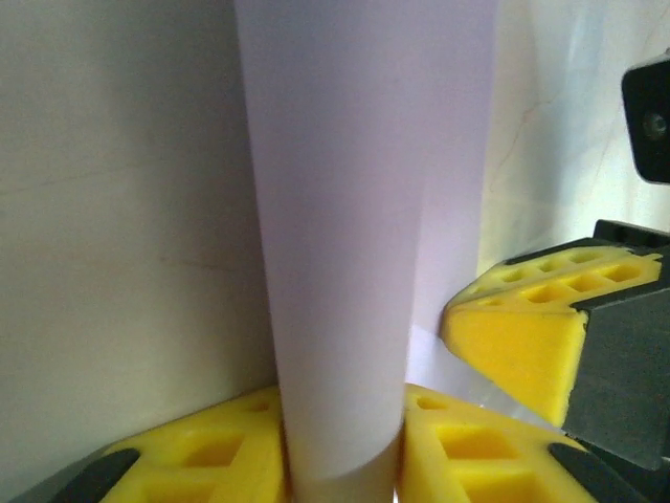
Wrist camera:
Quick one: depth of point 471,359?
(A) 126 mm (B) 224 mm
(A)
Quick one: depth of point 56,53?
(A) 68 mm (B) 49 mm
(B)
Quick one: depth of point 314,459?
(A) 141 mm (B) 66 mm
(B)
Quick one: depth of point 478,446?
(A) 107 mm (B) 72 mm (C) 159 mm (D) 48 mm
(B)
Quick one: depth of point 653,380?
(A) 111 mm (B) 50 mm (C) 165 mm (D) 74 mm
(A)
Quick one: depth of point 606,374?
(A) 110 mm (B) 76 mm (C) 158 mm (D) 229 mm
(A)
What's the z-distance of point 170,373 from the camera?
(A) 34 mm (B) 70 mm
(B)
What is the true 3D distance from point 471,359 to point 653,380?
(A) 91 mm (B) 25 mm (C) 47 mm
(C)
